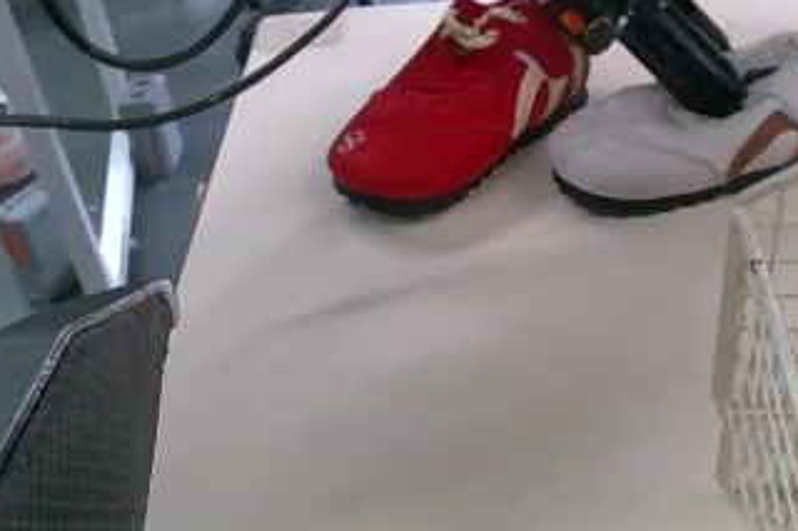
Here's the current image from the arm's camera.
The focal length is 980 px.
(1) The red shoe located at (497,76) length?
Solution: approx. 0.133 m
